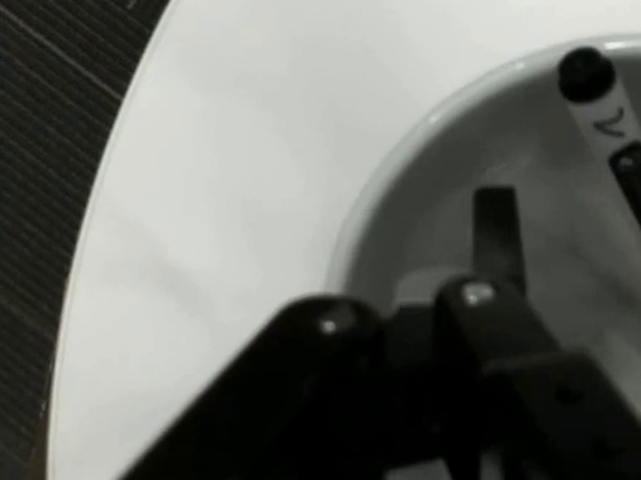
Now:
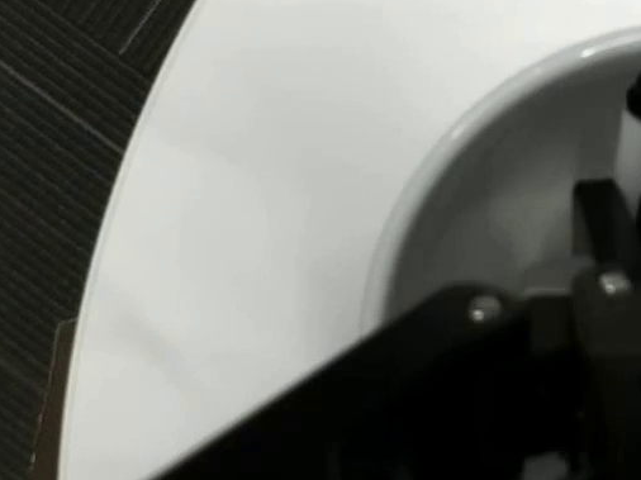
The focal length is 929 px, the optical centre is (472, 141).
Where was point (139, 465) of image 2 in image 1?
[131, 427]
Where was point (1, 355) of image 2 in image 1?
[15, 303]
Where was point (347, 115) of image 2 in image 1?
[333, 93]
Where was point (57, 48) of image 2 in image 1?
[67, 2]
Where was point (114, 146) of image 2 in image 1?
[119, 100]
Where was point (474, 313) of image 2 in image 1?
on the gripper
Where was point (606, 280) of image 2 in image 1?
on the gripper
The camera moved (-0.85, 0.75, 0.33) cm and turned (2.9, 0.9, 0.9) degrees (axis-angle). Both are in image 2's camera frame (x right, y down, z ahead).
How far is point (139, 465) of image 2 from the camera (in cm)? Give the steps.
Same point in image 1: (131, 427)
Lens distortion: small
Corrected for the turn = (131, 427) rotated by (-2.9, -0.9, -0.9) degrees = (113, 487)
Parallax in x = 113 - 139 = -26 px
Pixels from centre = 113 - 472 = -359 px
Depth = (focal length * move right - pixels from centre * move ahead) / parallax = (929 * (-0.85) - (-359) * 0.33) / (-26) = (-789.65 - (-118.47)) / (-26) = -671.18 / (-26) = 25.8 cm
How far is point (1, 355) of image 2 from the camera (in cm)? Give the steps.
Same point in image 1: (15, 303)
Lens distortion: small
Corrected for the turn = (15, 303) rotated by (-2.9, -0.9, -0.9) degrees = (-5, 361)
Parallax in x = -5 - 1 = -6 px, too small to triangulate
Depth ≈ 98.2 cm
